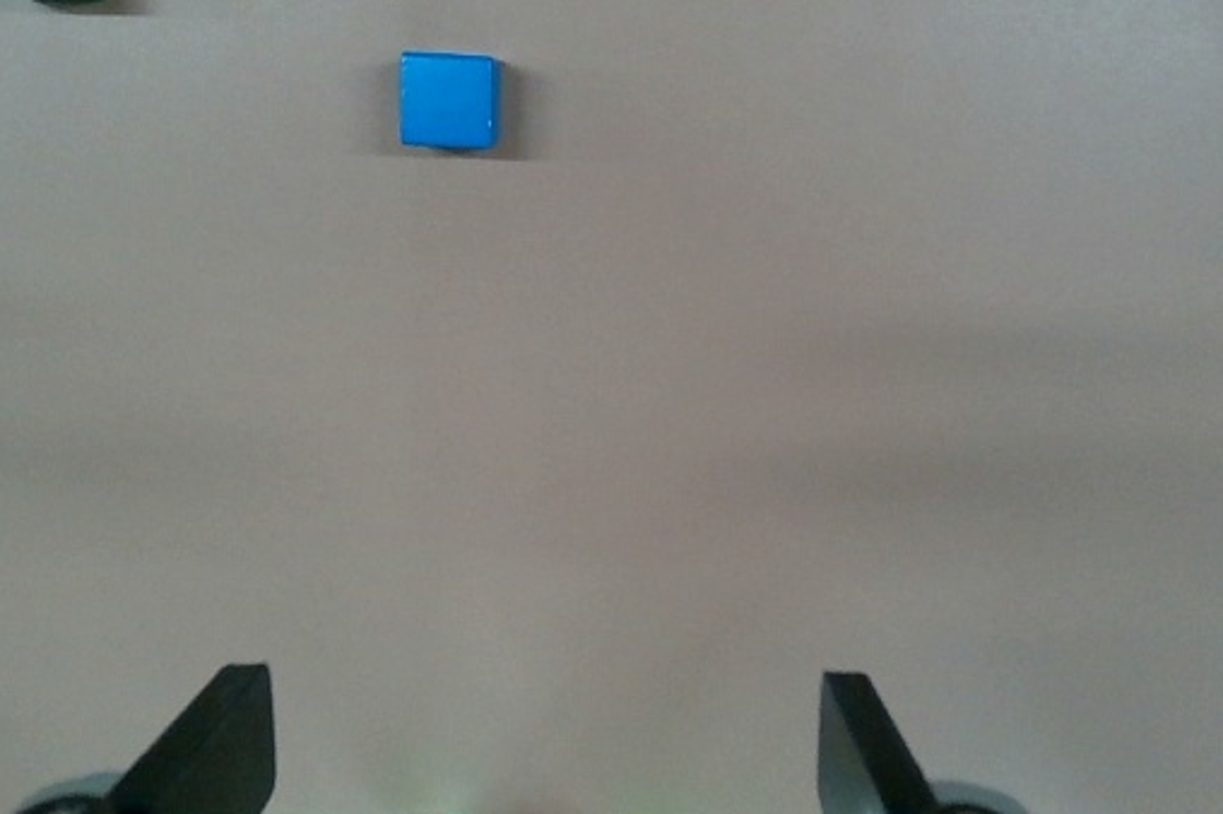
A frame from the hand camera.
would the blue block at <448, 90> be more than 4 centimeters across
Yes.
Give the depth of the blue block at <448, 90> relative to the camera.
About 49.9 centimeters.
